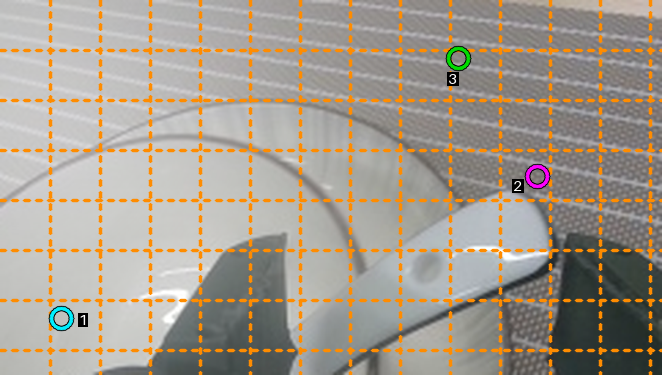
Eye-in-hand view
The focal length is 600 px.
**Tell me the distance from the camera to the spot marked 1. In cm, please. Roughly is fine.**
16

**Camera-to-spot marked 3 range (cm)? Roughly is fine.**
24

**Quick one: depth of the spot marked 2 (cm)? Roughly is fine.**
20

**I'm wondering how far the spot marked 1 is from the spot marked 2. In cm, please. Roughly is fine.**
16

